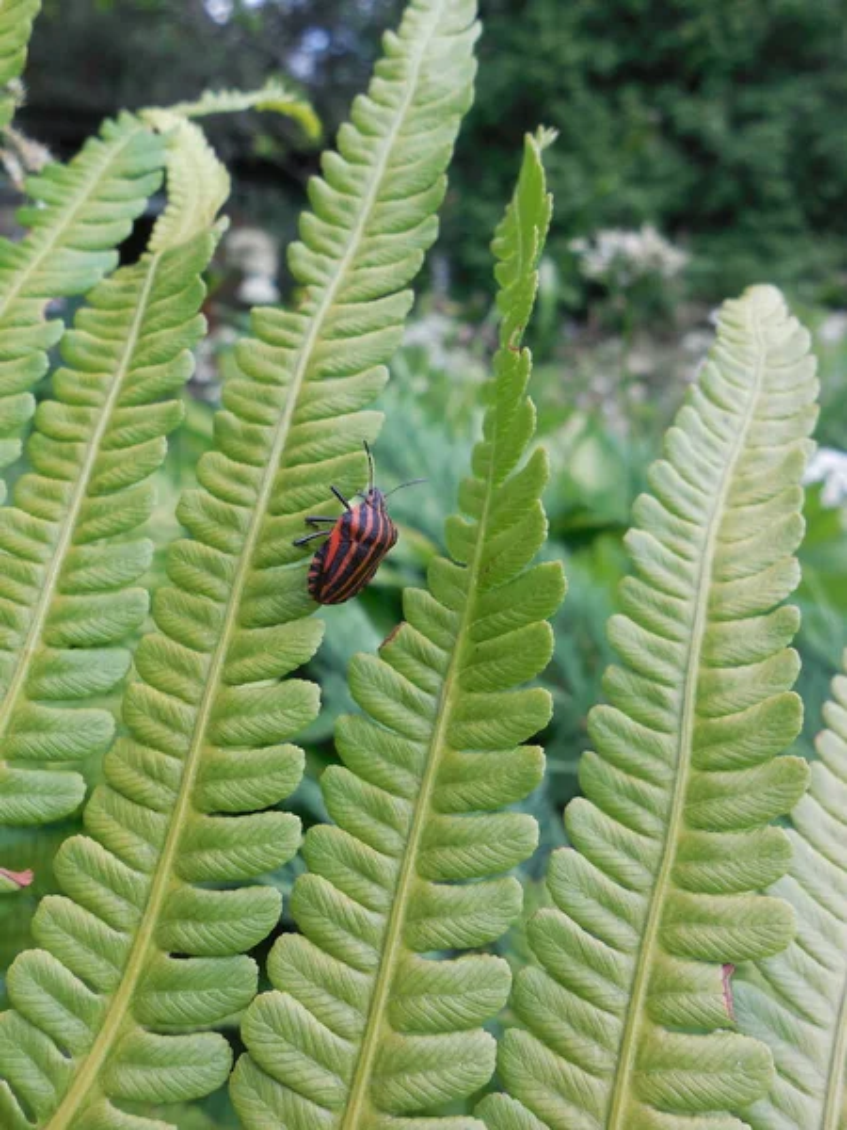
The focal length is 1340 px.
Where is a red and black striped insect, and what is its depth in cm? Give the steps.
Location: (351, 543)
Edges: (319, 603), (369, 449)
Size in pixels = sqrt((369 - 319)**2 + (603 - 449)**2) = 162 px
Actual size ~ 1.3 cm
Depth = focal length * actual size / size in pixels = 1340 * 1.3 / 162 = 10.8 cm
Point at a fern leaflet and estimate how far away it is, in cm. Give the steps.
Location: (255, 100)
Edges: (172, 106), (313, 110)
Size in pixels = sqrt((313 - 172)**2 + (110 - 106)**2) = 141 px
Actual size ~ 1.4 cm
Depth = focal length * actual size / size in pixels = 1340 * 1.4 / 141 = 13.3 cm
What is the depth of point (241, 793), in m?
0.091
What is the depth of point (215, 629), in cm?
9.6
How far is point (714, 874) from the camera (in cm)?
9.0
